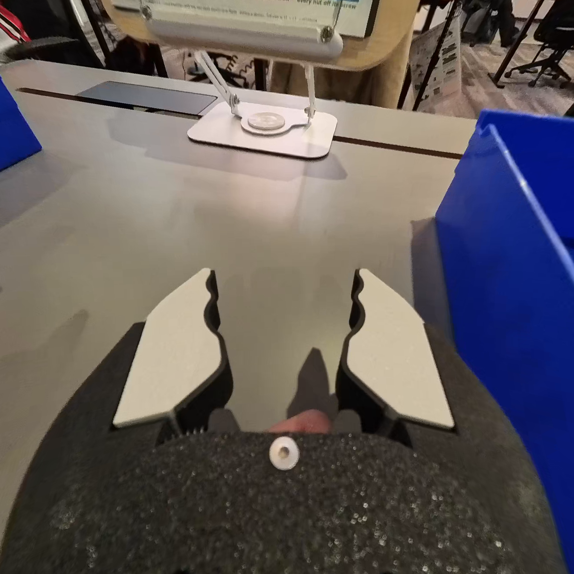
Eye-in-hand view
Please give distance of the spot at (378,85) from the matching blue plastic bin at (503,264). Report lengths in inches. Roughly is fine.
53 inches

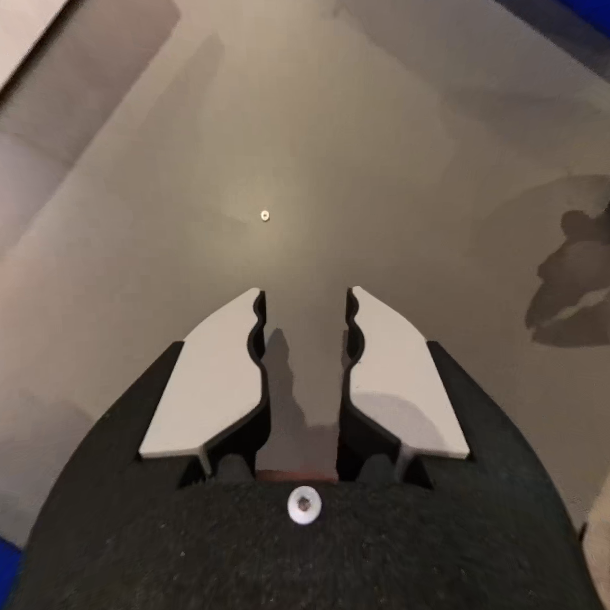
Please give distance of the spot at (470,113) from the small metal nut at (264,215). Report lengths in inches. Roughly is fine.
7 inches

